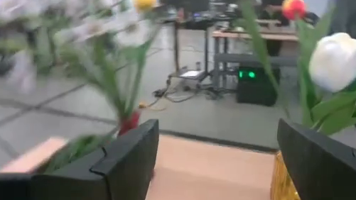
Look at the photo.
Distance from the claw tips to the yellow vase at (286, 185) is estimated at 24.8 cm.
